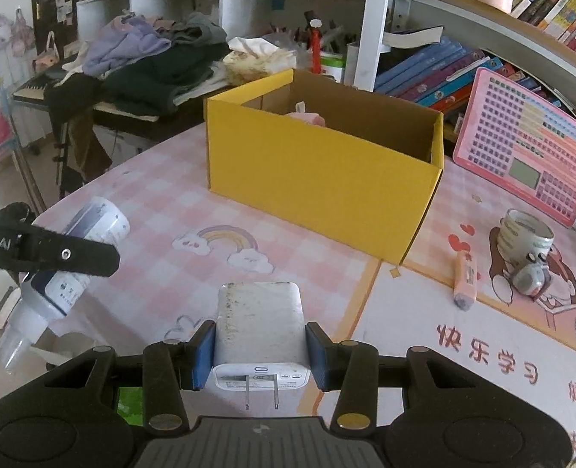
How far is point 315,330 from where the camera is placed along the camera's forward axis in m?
0.124

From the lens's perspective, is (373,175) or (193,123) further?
(193,123)

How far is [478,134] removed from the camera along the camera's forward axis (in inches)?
20.98

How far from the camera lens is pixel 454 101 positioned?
0.596 metres

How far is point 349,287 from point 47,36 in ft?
8.030

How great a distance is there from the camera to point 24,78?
5.075 ft

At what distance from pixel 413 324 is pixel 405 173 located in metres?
0.137

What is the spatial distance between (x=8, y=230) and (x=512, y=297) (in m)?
0.448

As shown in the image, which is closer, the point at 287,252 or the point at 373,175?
the point at 373,175

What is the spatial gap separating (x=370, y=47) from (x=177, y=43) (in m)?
0.413

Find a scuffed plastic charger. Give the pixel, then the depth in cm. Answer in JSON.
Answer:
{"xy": [259, 326], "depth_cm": 13.2}

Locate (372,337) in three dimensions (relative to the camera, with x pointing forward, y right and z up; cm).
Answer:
(25.9, 7.4, -8.8)

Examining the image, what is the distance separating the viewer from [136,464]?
0.127 feet

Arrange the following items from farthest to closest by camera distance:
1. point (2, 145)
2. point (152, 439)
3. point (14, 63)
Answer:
point (14, 63), point (2, 145), point (152, 439)

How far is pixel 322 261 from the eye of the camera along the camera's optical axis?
0.320 metres

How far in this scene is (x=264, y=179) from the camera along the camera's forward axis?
1.115 feet

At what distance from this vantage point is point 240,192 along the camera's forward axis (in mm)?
367

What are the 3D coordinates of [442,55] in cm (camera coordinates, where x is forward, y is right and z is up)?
(55.7, 34.2, 38.8)
